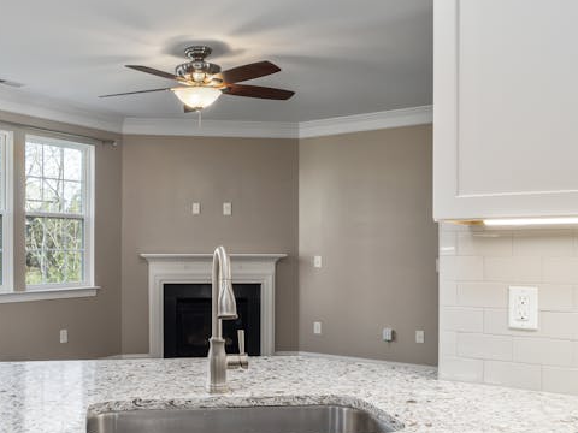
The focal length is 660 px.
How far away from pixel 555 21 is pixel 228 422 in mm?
1198

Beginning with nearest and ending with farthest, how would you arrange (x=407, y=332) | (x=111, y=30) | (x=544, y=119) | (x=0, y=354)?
(x=544, y=119) < (x=111, y=30) < (x=0, y=354) < (x=407, y=332)

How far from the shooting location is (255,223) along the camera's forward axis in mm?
6820

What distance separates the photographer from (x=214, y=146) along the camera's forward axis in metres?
6.71

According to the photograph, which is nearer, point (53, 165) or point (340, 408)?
point (340, 408)

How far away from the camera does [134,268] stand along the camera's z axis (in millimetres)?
6461

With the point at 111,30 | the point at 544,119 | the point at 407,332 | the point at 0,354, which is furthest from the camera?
the point at 407,332

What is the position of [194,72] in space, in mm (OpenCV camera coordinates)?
(-629, -898, 4192)

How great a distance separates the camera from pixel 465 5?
1.70 metres

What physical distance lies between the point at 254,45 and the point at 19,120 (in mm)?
2365

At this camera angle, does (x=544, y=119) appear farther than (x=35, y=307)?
No

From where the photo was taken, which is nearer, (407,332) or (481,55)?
(481,55)

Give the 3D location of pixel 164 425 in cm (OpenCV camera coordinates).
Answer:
(-32, 53, 160)

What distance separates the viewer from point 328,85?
18.1 ft

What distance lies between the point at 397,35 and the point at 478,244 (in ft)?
8.72

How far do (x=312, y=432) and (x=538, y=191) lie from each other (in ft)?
2.60

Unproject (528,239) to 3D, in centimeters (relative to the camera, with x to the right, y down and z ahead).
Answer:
(61, 7, 189)

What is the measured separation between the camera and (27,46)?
4.15 m

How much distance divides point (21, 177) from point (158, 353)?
2.21 m

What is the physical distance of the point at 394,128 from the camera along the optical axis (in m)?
6.56

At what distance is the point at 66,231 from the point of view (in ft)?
19.7

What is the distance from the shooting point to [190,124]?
656 cm

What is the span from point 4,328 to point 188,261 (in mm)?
1943
